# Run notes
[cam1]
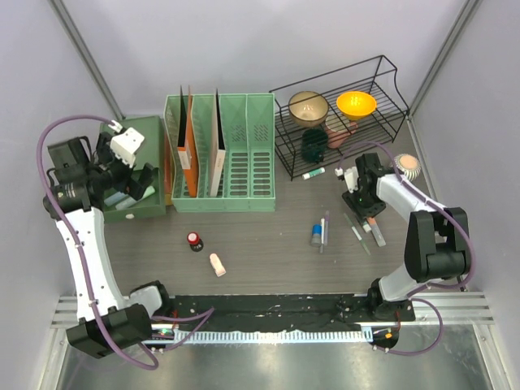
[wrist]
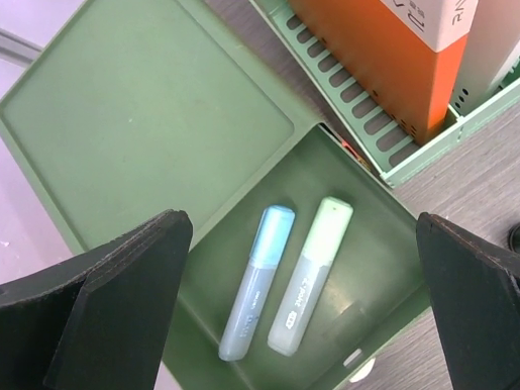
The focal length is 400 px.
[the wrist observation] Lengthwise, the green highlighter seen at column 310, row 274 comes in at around 0.117 m.
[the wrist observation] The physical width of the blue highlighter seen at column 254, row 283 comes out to 0.021 m.
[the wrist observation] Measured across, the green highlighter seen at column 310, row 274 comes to 0.023 m.
